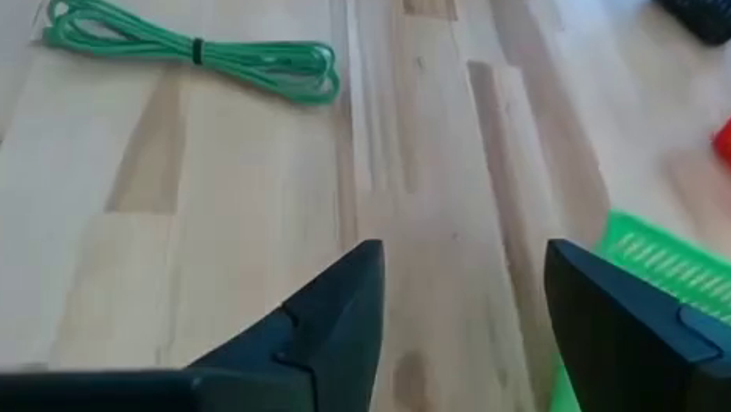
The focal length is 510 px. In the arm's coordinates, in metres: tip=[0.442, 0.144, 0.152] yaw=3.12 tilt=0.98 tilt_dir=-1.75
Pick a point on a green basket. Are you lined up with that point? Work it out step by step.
Green basket: pixel (683, 270)
Spot straight below the gripper: (369, 397)
Gap right in the picture ≈ 0.167 m
Gap up in the picture ≈ 0.067 m
Picture right, in the arm's axes = (cos(yaw), sin(yaw)) = (cos(3.12), sin(3.12)) = (-1.000, 0.022)
Picture up, in the arm's axes = (-sin(yaw), cos(yaw)) = (-0.022, -1.000)
Move = gap right · picture right + gap up · picture up = 0.167 · (-1.000, 0.022) + 0.067 · (-0.022, -1.000) = (-0.168, -0.063) m
Target = tip + move = (0.442, 0.144) + (-0.168, -0.063) = (0.274, 0.081) m
Length of the move = √((-0.168)² + (-0.063)²) = 0.179 m
Lined up (within 0.02 m)? 0.179 ≥ 0.02, so no
